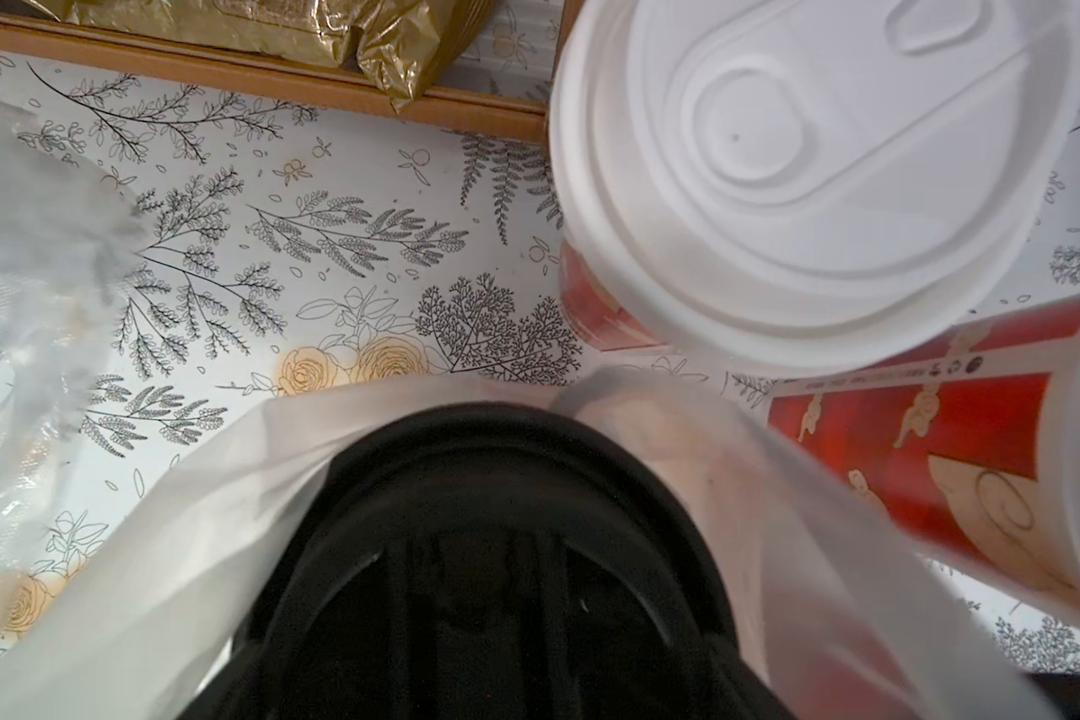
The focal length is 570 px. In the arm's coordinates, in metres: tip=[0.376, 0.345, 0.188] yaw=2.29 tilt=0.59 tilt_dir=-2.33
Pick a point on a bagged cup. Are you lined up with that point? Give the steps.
Bagged cup: at (1060, 443)
Where the gripper would land: (498, 511)
Offset right in the picture ≈ 0.110 m
Offset up in the picture ≈ 0.036 m
Picture right, in the arm's axes = (cos(yaw), sin(yaw)) = (cos(2.29), sin(2.29)) = (-0.659, 0.752)
Picture up, in the arm's axes = (-sin(yaw), cos(yaw)) = (-0.752, -0.659)
Move = offset right * picture right + offset up * picture up = 0.110 * (-0.659, 0.752) + 0.036 * (-0.752, -0.659) = (-0.100, 0.059) m
Goal = tip + move = (0.376, 0.345) + (-0.100, 0.059) = (0.276, 0.404) m
Length of the move = sqrt((-0.100)^2 + 0.059^2) = 0.116 m
Lined up (within 0.02 m)? 0.116 >= 0.02, so no
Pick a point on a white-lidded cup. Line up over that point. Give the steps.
White-lidded cup: at (824, 67)
Where the gripper would land: (498, 511)
Offset right in the picture ≈ 0.058 m
Offset up in the picture ≈ 0.095 m
Picture right, in the arm's axes = (cos(yaw), sin(yaw)) = (cos(2.29), sin(2.29)) = (-0.659, 0.752)
Picture up, in the arm's axes = (-sin(yaw), cos(yaw)) = (-0.752, -0.659)
Move = offset right * picture right + offset up * picture up = 0.058 * (-0.659, 0.752) + 0.095 * (-0.752, -0.659) = (-0.110, -0.019) m
Goal = tip + move = (0.376, 0.345) + (-0.110, -0.019) = (0.266, 0.326) m
Length of the move = sqrt((-0.110)^2 + (-0.019)^2) = 0.112 m
Lined up before the move (within 0.02 m)? 0.112 >= 0.02, so no
